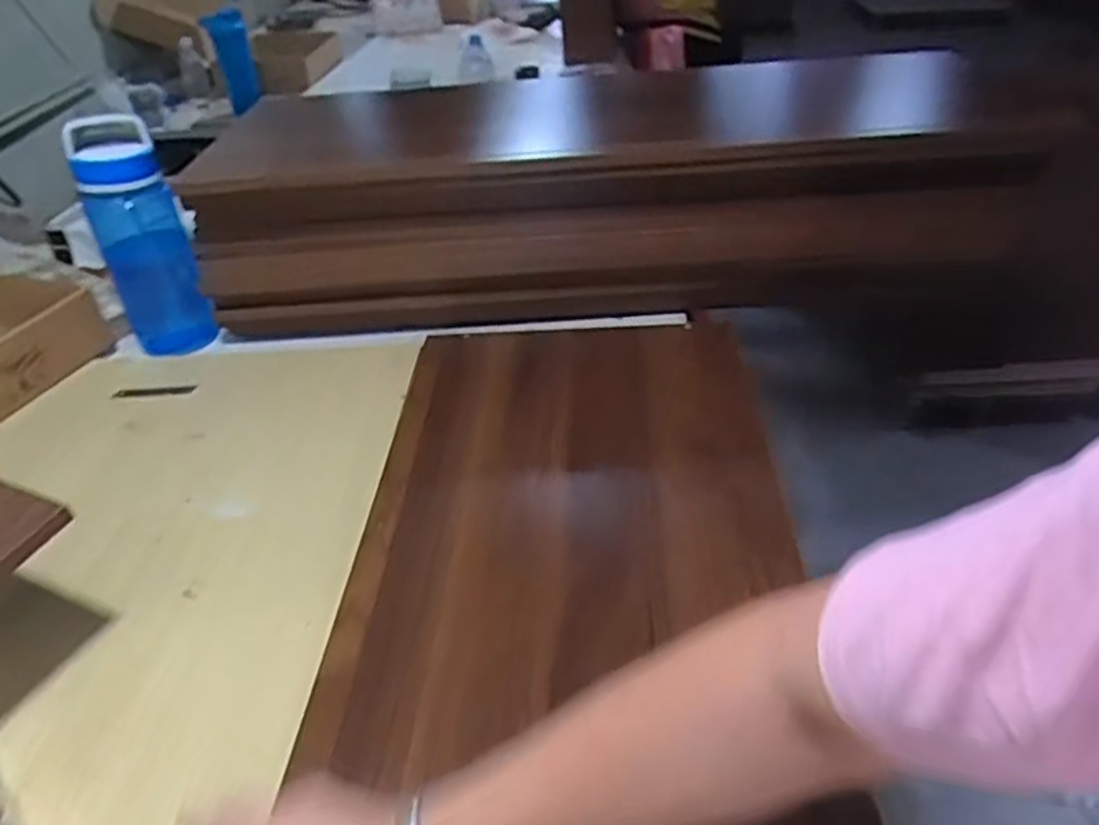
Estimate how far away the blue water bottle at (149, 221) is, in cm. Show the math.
Endpoints: (94, 115), (188, 353)
Real size ≈ 31.7 cm
Apparent size = √((188 - 94)² + (353 - 115)²) = 256 px
Focal length ≈ 770 px
Distance = focal length × real size / apparent size = 770 × 31.7 / 256 = 95.3 cm
